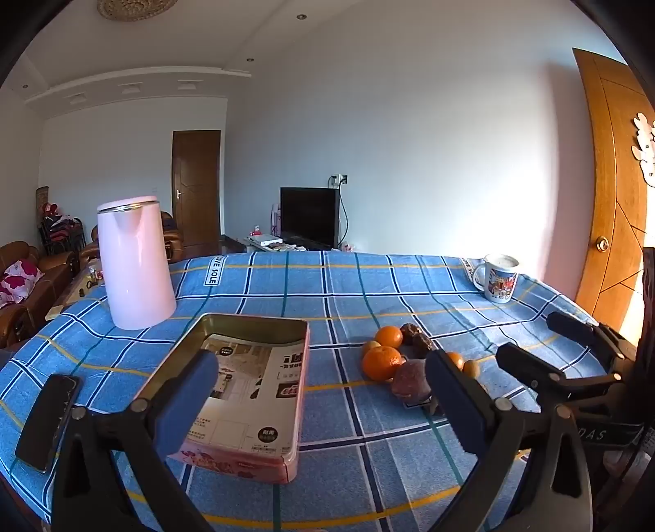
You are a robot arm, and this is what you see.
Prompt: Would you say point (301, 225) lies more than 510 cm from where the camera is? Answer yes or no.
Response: No.

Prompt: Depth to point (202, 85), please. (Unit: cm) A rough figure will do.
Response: 272 cm.

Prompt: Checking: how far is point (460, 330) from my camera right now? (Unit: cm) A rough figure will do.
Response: 37 cm.

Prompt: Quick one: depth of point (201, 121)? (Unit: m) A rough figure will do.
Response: 3.37 m.

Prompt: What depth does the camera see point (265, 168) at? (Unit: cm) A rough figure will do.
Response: 274 cm.

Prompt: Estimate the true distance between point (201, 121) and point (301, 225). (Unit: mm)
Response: 3281 mm.

